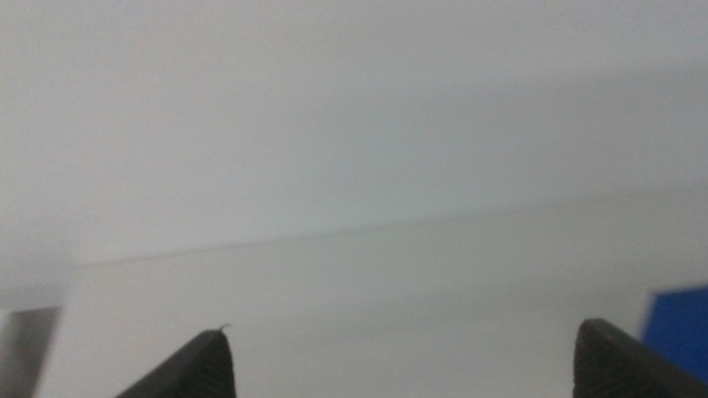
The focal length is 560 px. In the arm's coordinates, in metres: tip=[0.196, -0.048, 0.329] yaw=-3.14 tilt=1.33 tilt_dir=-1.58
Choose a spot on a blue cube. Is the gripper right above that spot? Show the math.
Blue cube: at (699, 334)
Spot straight below the gripper: below the image
Gap right in the image ≈ 0.201 m
Gap up in the image ≈ 0.170 m
Image right, in the arm's axes = (cos(yaw), sin(yaw)) = (cos(-3.14), sin(-3.14)) = (-1.000, -0.002)
Image up, in the arm's axes = (-sin(yaw), cos(yaw)) = (0.002, -1.000)
Move = gap right · image right + gap up · image up = 0.201 · (-1.000, -0.002) + 0.170 · (0.002, -1.000) = (-0.201, -0.170) m
New position = tip + move = (0.196, -0.048) + (-0.201, -0.170) = (-0.005, -0.218) m
Distance to move = √((-0.201)² + (-0.170)²) = 0.263 m
Lined up (within 0.02 m)? 0.263 ≥ 0.02, so no
